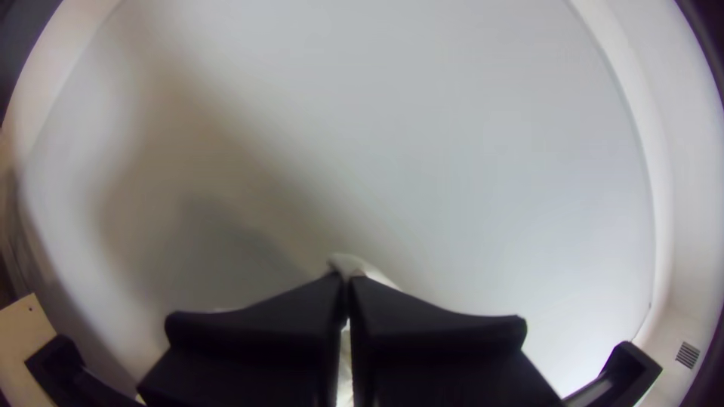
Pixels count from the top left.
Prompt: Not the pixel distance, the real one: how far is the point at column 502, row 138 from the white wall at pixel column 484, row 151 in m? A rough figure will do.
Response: 0.02 m

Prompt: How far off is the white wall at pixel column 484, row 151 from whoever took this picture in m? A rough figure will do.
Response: 0.16 m

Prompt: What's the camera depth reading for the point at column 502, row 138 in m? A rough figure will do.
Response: 0.16 m

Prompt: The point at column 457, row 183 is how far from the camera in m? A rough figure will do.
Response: 0.17 m

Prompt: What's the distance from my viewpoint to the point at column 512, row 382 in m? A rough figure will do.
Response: 0.03 m

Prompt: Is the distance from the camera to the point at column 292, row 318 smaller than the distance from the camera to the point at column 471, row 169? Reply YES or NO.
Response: YES

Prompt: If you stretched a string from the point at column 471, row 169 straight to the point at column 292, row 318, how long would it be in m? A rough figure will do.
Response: 0.15 m

